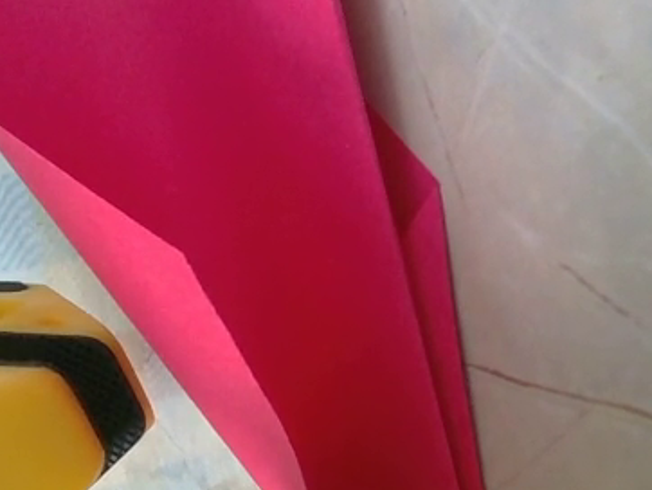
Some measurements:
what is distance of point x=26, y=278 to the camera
~288 millimeters.

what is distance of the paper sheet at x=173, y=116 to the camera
~89 millimeters.

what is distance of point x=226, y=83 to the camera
~82 millimeters.

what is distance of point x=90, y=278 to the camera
~195 millimeters.

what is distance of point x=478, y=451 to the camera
~70 millimeters.

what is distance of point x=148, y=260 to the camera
~99 millimeters.

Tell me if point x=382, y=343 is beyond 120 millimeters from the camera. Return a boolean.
False

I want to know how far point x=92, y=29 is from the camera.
~97 millimeters.

